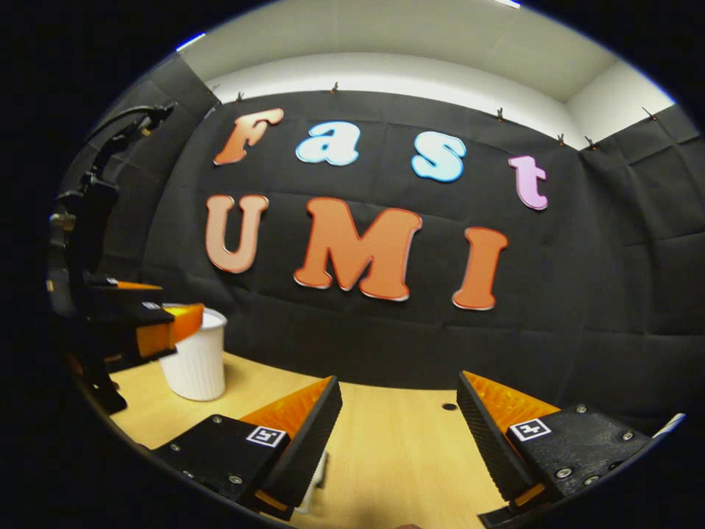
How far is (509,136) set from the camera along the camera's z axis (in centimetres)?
66.0

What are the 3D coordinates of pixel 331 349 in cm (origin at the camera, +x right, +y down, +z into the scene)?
(-7.3, 30.2, 70.0)

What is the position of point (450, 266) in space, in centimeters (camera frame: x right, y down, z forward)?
(29.4, 0.5, 66.4)

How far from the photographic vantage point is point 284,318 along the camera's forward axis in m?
0.719

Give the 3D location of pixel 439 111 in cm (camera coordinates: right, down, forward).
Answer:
(30.9, -69.6, 69.7)

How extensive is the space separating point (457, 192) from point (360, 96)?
61.4cm

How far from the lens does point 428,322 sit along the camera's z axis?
66.5cm

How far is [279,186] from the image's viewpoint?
28.84 inches

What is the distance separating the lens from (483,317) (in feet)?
2.110

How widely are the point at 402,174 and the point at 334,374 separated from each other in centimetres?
77.0

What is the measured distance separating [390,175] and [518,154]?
542 millimetres

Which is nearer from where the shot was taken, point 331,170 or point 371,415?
point 371,415

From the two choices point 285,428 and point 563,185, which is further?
point 563,185

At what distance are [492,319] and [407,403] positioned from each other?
0.408 meters

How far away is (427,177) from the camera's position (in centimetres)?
68.4

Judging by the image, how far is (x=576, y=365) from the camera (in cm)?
56.6

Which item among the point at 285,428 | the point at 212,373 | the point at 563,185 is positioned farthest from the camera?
the point at 563,185

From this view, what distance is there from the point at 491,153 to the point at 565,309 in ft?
2.399

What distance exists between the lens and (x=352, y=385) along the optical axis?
27.15 inches

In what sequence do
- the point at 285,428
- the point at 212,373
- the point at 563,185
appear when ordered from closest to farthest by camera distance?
the point at 285,428 → the point at 212,373 → the point at 563,185

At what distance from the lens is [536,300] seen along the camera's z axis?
2.031 feet

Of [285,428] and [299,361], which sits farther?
[299,361]

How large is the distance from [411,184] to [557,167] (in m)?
0.691
